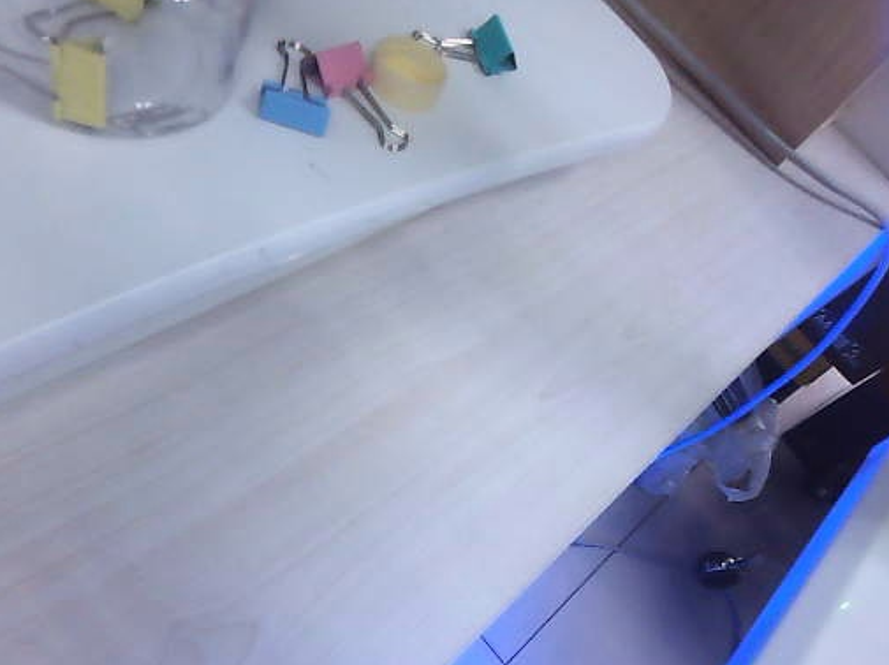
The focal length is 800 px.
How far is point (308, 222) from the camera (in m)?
0.291
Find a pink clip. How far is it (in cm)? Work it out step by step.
Location: (342, 65)
Endpoints: (336, 46), (348, 88)
Size in pixels = √((348 − 336)² + (88 − 46)²) = 44 px
Physical size ≈ 1.7 cm
Distance from the camera = focal length × physical size / size in pixels = 800 × 1.7 / 44 = 30.9 cm
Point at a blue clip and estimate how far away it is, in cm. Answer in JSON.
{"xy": [287, 108], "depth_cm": 30.4}
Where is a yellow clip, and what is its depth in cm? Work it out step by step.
Location: (76, 57)
Endpoints: (53, 83), (106, 83)
Size in pixels = 106 − 53 = 53 px
Physical size ≈ 1.7 cm
Distance from the camera = focal length × physical size / size in pixels = 800 × 1.7 / 53 = 25.7 cm
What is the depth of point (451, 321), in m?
0.376
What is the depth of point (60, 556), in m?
0.256
